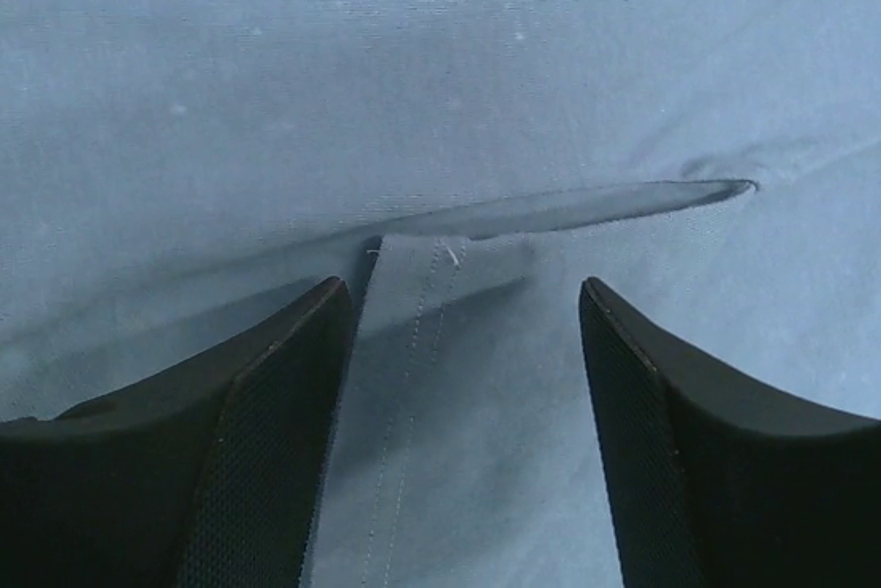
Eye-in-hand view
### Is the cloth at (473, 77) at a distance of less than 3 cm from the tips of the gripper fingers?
No

